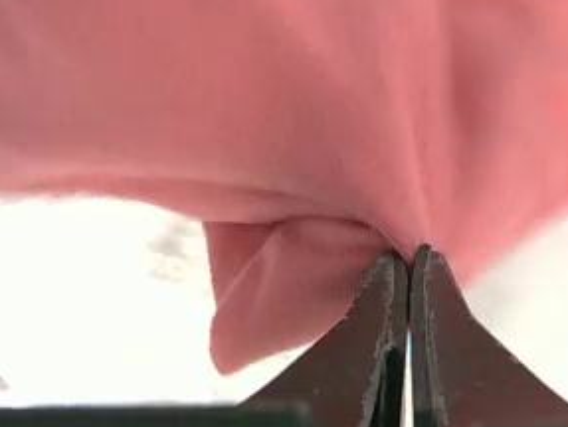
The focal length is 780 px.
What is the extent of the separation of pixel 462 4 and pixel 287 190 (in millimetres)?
107

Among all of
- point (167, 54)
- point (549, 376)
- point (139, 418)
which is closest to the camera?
point (139, 418)

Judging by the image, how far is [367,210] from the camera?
0.214m

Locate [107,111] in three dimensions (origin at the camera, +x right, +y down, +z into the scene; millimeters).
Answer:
(-56, -33, 262)

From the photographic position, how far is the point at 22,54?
271 millimetres

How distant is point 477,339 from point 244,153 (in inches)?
6.01

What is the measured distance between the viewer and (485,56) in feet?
0.878

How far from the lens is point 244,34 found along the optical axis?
25.0cm

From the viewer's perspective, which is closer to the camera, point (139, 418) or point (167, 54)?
point (139, 418)

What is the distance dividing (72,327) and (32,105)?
0.087 meters

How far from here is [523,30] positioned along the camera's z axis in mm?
272

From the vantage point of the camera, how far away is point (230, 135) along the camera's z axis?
0.245 meters

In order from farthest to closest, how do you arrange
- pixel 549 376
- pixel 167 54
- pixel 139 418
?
pixel 549 376, pixel 167 54, pixel 139 418

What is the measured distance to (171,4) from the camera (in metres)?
0.259

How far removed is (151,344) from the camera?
0.310m

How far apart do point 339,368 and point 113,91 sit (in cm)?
19.1

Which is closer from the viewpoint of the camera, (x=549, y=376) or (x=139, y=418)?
(x=139, y=418)

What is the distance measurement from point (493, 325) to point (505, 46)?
12.1cm

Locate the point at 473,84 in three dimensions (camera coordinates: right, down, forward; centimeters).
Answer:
(6.6, -4.5, 26.4)

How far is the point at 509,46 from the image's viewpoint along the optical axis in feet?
0.884

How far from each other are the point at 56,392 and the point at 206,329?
5.8 cm

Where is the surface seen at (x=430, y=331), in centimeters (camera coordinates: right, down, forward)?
(1.9, 1.5, 10.0)
